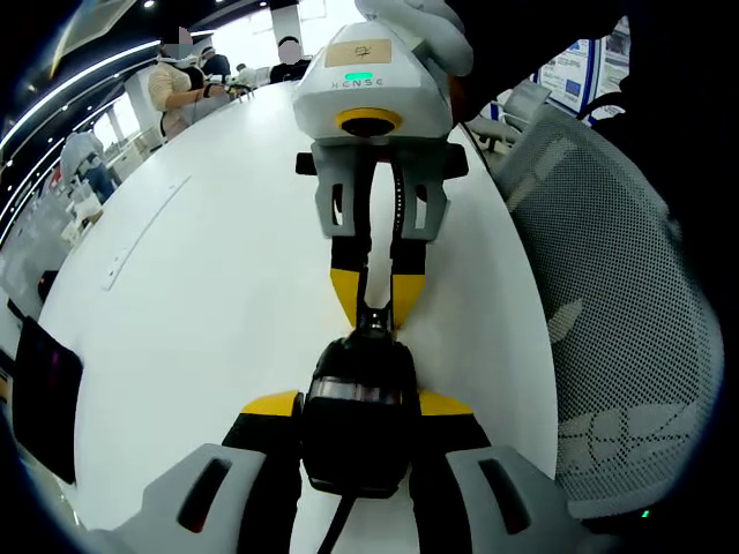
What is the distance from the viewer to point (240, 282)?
223 millimetres

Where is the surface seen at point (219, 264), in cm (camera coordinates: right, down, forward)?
(-16.0, -1.7, 23.9)

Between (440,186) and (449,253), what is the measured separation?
0.109m

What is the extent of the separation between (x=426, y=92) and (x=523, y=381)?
202 mm

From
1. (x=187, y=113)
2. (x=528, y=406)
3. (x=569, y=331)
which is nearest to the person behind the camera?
(x=528, y=406)

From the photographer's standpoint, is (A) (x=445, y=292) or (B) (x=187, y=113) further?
(B) (x=187, y=113)

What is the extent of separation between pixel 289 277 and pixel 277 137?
1.334 ft

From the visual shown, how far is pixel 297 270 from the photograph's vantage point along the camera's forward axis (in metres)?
0.227

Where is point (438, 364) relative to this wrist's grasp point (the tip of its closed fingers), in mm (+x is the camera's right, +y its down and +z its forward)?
(52, 5, 56)

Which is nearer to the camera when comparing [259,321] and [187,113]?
[259,321]

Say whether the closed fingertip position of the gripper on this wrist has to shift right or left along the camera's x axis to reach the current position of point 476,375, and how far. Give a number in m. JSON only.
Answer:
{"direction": "right", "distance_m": 0.082}

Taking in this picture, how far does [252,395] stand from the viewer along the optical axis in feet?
0.524

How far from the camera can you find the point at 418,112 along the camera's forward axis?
7.8 centimetres

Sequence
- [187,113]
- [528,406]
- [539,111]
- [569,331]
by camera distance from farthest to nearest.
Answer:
[187,113], [539,111], [569,331], [528,406]

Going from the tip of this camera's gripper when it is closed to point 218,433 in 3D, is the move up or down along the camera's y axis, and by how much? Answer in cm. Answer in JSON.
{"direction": "down", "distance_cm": 6.2}

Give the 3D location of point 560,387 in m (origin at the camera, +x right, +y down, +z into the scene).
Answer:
(0.189, 0.103, 0.161)

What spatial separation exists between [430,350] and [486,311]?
0.210 feet

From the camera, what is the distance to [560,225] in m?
0.205

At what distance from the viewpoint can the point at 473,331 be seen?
18.4cm

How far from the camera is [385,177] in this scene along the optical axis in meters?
0.314

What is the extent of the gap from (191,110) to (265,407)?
157.3cm

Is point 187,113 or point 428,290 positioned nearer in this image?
point 428,290

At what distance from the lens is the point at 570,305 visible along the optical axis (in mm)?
180

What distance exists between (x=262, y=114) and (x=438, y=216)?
0.815 meters

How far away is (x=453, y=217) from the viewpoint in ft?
0.856

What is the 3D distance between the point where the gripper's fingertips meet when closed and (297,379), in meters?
0.076

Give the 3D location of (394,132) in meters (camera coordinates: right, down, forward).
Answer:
(0.014, -0.069, 0.099)
